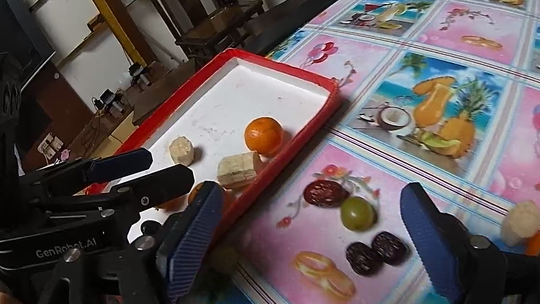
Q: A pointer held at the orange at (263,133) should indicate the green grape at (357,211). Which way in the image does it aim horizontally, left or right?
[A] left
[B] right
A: [B]
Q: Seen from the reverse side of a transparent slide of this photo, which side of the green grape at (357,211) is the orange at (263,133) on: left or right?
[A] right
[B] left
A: [A]
